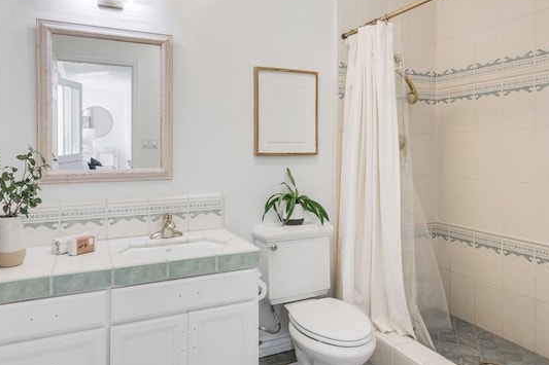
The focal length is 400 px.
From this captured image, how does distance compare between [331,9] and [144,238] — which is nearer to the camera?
[144,238]

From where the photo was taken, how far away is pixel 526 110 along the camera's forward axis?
2372 mm

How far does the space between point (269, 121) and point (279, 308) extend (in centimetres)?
115

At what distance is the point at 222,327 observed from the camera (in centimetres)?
178

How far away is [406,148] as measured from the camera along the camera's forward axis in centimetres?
229

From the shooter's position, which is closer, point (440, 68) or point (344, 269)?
point (344, 269)

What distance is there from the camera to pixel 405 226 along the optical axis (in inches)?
90.3

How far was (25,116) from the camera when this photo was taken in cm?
190

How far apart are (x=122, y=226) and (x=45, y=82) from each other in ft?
2.55

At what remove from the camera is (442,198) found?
2.95 meters

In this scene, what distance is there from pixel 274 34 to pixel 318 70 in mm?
360

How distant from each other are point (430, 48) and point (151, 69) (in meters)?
2.00

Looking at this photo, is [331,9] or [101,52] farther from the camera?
[331,9]

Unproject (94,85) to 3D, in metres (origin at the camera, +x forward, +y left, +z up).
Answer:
(2.00, 0.89, 0.48)

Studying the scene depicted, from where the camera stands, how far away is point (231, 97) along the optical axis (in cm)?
231

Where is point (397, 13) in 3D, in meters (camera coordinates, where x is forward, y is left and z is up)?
(2.17, -0.67, 0.92)

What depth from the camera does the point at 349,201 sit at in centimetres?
237

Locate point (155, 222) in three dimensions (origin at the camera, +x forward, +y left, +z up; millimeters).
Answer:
(2153, 638, -214)

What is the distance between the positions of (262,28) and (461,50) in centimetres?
143

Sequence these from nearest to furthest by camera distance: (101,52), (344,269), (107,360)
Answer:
(107,360), (101,52), (344,269)

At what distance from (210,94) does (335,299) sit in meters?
1.34

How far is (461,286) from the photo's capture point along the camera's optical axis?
280 centimetres

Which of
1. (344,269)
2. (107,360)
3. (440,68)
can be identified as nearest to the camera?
(107,360)
